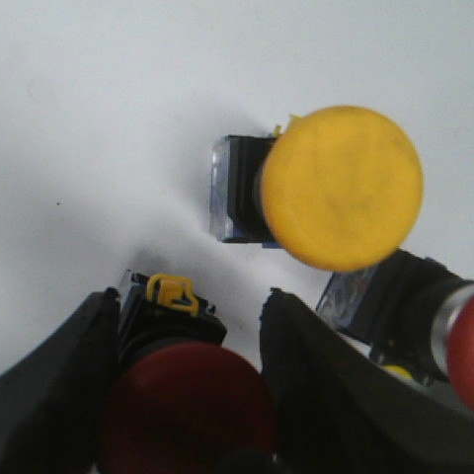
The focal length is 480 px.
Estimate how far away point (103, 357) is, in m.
0.112
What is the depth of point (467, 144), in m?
0.198
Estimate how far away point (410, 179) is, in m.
0.111
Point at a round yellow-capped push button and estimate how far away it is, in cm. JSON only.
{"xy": [343, 177], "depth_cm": 10.8}
